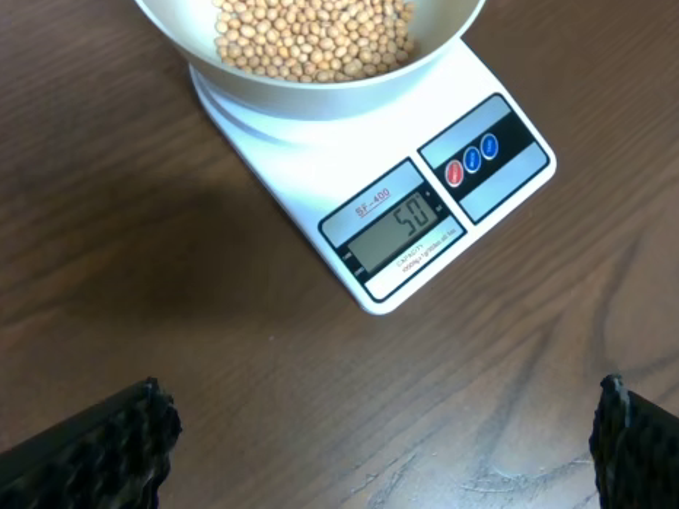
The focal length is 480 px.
<question>Is my end effector aligned on the white bowl near (312, 98) inside 4 centimetres?
a. No
b. Yes</question>
<answer>a.</answer>
<question>What's the fingertip-to-target distance if the target is the scale near (395, 181)?
a. 18.8 centimetres
b. 37.7 centimetres</question>
<answer>a.</answer>
<question>What is the projected distance from the fingertips to the white bowl near (312, 98) along the approach direction?
a. 13.3 centimetres
b. 5.6 centimetres
c. 8.7 centimetres</question>
<answer>a.</answer>
